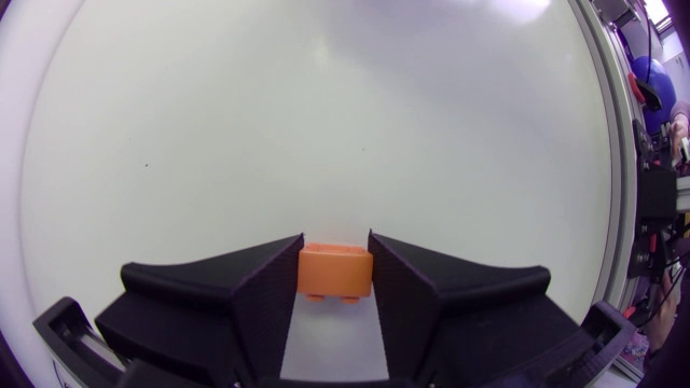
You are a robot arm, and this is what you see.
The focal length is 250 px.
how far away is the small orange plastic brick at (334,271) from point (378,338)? 7.1 centimetres.
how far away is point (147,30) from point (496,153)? 31.0 centimetres.
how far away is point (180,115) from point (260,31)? 8.0 centimetres.
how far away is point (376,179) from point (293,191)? 4.6 centimetres.
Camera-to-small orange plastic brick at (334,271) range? 9.6 centimetres.
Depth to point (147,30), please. 15.2 centimetres.
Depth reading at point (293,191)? 13.3 centimetres.
